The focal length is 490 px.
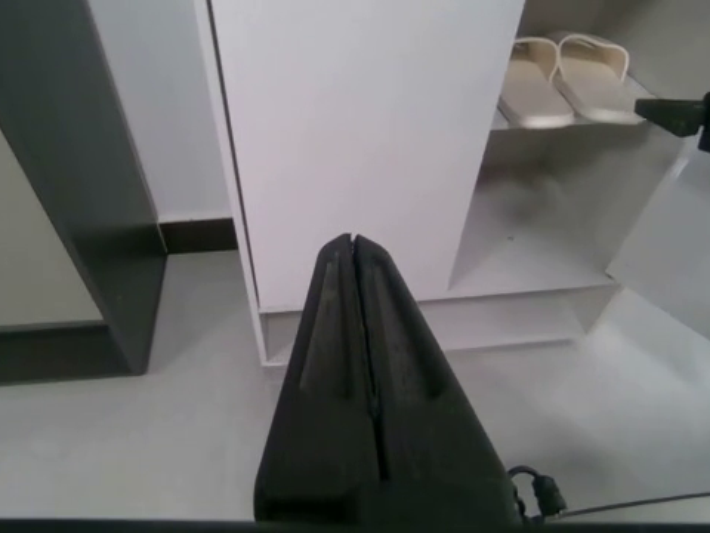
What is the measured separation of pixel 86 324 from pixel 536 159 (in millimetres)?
745

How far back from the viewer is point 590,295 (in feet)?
2.469

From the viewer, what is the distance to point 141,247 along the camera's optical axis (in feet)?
2.437

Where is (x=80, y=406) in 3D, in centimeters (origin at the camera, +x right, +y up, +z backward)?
(-40.5, -20.7, -67.4)

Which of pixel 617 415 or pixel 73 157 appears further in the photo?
pixel 617 415

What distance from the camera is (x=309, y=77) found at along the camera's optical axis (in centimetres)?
41.7

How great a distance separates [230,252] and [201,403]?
0.314m

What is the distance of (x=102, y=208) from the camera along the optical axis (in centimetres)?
60.5

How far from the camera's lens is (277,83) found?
1.363 ft

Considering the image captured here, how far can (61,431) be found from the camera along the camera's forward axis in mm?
646

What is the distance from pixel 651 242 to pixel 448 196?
0.284 meters

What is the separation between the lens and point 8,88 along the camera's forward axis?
404 mm

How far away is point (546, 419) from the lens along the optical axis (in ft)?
2.342

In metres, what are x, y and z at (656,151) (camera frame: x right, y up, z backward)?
(0.355, 0.136, -0.602)

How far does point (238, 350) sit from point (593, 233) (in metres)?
0.562

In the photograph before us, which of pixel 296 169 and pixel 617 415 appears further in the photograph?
pixel 617 415

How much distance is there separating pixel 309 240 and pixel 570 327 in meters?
0.467

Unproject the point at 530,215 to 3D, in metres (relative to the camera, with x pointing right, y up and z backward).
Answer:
(0.269, 0.079, -0.772)

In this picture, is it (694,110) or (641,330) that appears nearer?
(694,110)

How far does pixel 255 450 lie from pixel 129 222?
380 millimetres

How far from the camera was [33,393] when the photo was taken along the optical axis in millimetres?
683
